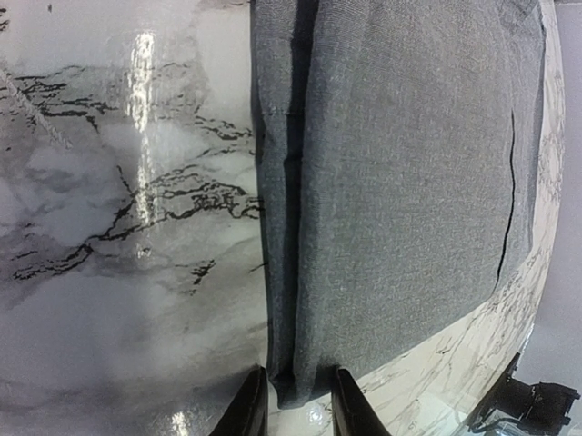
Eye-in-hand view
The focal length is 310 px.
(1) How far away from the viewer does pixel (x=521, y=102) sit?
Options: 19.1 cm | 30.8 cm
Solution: 19.1 cm
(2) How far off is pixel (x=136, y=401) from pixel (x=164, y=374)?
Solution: 1.3 cm
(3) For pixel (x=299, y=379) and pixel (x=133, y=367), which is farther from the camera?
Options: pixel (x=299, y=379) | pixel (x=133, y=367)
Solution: pixel (x=299, y=379)
